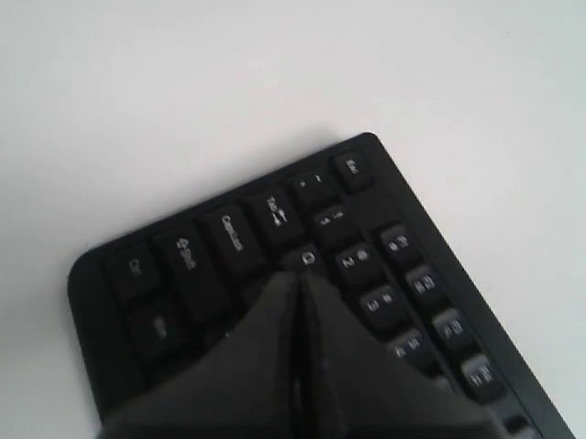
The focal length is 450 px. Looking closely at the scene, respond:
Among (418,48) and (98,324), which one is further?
(418,48)

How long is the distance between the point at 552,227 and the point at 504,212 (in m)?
0.02

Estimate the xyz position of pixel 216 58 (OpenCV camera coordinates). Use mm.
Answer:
(-38, -72, 226)

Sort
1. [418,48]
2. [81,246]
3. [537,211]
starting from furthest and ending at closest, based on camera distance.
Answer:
[418,48], [537,211], [81,246]

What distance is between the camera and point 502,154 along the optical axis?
22.4 cm

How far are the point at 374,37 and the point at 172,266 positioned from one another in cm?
16.1

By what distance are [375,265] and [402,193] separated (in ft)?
0.12

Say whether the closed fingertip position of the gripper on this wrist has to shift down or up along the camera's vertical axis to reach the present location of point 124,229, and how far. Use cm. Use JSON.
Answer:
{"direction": "up", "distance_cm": 2.2}

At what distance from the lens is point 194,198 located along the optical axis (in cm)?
19.9

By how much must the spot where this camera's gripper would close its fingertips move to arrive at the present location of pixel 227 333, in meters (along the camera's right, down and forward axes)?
(-0.025, 0.014, 0.042)

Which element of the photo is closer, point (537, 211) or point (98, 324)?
point (98, 324)

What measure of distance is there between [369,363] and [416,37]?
215 millimetres

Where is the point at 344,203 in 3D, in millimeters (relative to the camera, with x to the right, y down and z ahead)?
(22, 1, 185)

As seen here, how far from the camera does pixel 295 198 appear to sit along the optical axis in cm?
18.3

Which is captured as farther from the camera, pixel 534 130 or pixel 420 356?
pixel 534 130

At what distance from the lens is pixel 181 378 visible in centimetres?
6.6

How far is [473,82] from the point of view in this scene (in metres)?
0.24

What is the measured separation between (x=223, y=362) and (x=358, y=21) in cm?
21.8

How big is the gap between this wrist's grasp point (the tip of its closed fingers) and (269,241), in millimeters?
58

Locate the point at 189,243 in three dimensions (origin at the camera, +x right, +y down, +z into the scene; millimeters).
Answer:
(-39, 16, 173)

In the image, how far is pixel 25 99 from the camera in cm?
20.8

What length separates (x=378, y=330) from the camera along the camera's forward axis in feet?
0.54

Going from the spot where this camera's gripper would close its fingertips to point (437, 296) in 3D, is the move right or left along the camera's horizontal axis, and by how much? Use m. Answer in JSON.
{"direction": "right", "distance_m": 0.053}

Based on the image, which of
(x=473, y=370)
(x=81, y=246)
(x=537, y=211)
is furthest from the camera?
(x=537, y=211)

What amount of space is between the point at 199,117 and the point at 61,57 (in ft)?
0.24

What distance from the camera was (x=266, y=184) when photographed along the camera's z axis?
0.613 feet

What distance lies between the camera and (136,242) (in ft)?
0.57
